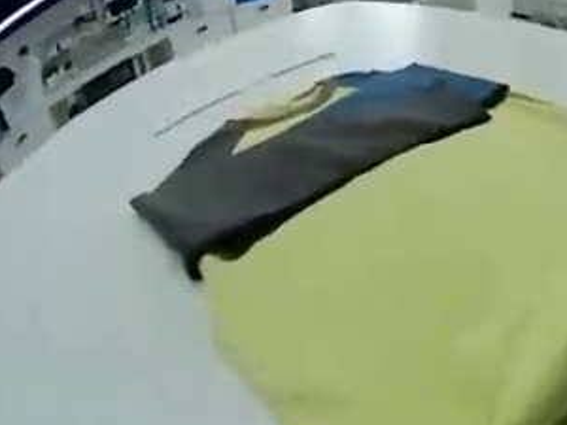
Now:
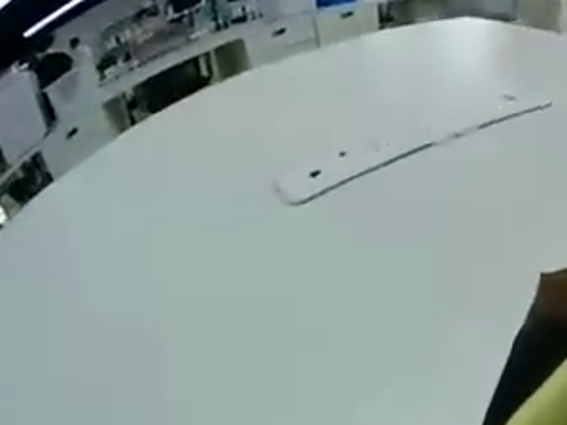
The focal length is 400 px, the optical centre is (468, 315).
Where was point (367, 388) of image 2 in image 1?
[154, 184]
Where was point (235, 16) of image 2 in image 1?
[170, 15]
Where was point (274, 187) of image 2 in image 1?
[150, 127]
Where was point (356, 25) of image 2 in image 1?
[269, 17]
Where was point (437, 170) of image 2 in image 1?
[233, 100]
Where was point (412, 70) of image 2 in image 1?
[263, 48]
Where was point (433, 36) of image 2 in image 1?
[299, 21]
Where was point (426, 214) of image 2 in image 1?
[213, 120]
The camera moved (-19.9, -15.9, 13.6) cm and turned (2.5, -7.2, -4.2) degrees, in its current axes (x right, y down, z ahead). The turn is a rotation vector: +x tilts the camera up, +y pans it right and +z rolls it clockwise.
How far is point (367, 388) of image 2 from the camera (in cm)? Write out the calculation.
In image 1: (154, 184)
Lens distortion: too large to triangulate
Depth by eye ~ 17.0 cm
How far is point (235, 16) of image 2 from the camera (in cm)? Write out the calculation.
In image 1: (170, 15)
Lens distortion: too large to triangulate
Depth by eye ~ 345.4 cm
